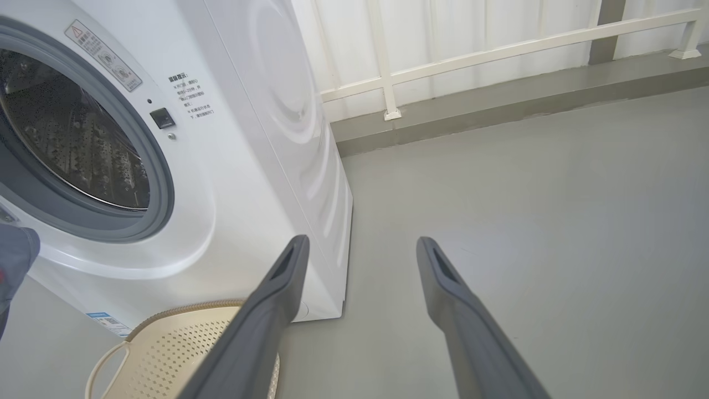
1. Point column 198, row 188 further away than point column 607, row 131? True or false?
false
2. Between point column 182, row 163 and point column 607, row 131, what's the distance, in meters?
1.101
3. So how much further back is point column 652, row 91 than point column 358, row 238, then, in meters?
0.161
